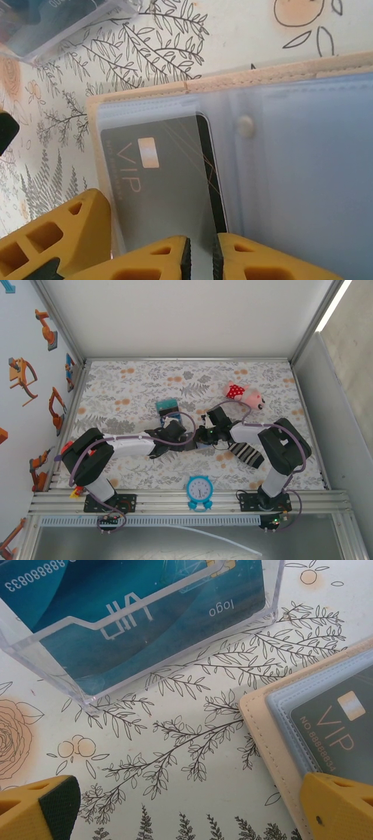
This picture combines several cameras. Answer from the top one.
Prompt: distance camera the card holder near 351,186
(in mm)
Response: 66 millimeters or so.

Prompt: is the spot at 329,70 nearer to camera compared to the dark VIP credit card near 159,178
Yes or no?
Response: Yes.

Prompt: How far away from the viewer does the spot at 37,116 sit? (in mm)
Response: The spot at 37,116 sits about 199 millimeters away.

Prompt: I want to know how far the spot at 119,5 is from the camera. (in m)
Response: 0.111 meters or so.

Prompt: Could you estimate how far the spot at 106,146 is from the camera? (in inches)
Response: Roughly 4.9 inches.

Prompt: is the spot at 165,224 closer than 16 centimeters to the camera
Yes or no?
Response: Yes.

